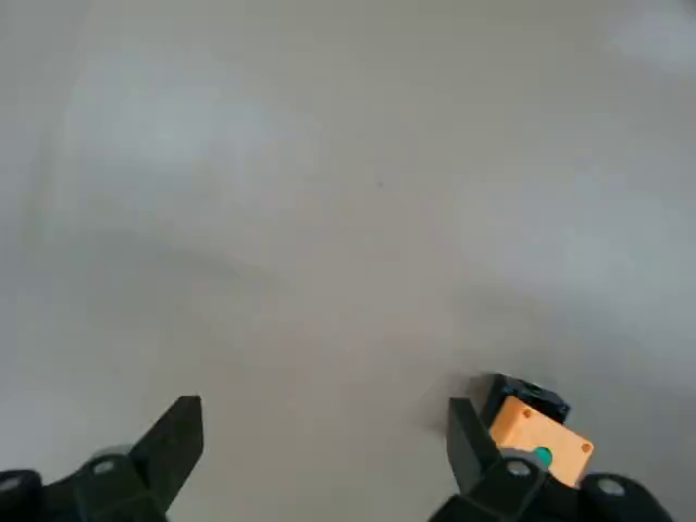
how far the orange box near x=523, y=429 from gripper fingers 11.7 in
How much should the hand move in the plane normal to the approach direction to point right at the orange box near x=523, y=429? right by 6.4 in / down by 4.9 in
